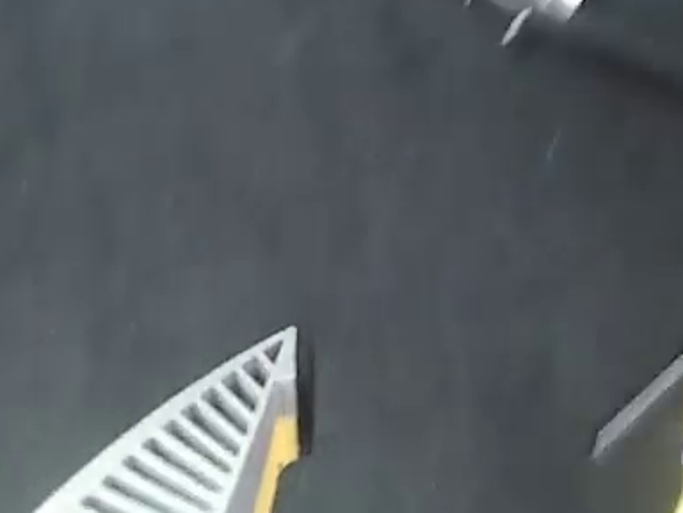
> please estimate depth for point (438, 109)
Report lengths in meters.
0.196
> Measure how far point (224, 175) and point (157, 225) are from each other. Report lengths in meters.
0.022
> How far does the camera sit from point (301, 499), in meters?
0.216
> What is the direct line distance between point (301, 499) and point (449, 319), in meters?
0.062
